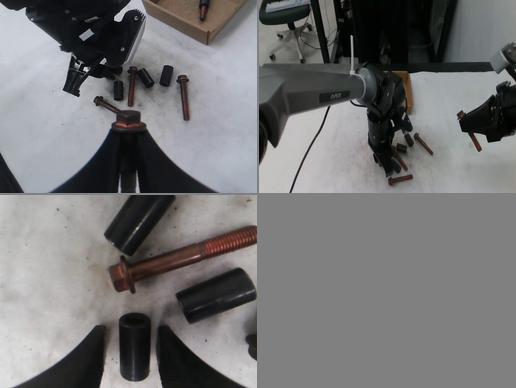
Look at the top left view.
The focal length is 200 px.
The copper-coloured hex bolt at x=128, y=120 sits 10.5 cm from the camera.
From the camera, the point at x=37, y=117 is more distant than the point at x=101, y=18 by 17.3 cm.
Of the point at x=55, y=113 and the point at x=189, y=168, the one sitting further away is the point at x=55, y=113.
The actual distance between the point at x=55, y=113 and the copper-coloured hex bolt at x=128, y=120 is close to 32.1 cm.
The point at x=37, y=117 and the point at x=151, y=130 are 23.2 cm apart.
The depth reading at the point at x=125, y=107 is 35.3 cm.
